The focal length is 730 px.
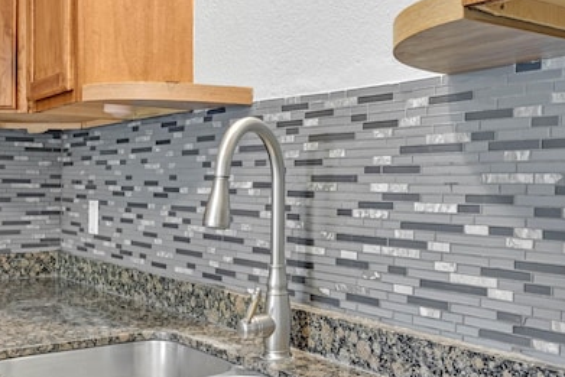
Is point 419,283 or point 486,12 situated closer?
point 486,12

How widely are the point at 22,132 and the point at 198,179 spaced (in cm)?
101

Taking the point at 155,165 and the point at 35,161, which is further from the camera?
the point at 35,161

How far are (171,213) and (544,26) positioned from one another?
126 centimetres

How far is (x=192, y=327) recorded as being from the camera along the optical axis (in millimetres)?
1651

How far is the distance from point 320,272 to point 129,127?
0.96m

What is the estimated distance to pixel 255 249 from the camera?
1.59 m

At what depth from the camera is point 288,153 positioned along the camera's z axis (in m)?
1.50

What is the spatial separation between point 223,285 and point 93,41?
63 centimetres

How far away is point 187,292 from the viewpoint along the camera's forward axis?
1.80 metres

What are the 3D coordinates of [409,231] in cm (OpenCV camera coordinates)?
(21, 7, 121)

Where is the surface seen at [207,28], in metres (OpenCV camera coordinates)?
(-0.18, -0.38, 1.78)

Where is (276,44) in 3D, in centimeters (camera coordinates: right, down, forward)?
(-1, -30, 156)

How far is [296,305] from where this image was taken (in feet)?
4.72

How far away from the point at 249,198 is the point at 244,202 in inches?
0.7

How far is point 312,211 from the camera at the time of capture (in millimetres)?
1431

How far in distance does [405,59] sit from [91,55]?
900 mm

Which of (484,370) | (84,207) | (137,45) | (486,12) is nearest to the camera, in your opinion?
(486,12)

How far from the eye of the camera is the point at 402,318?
122 centimetres

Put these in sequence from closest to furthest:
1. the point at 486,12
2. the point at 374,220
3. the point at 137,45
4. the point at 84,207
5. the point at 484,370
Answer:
the point at 486,12 → the point at 484,370 → the point at 374,220 → the point at 137,45 → the point at 84,207

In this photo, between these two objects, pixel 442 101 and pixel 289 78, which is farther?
pixel 289 78

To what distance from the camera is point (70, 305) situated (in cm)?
195

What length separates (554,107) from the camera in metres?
0.98
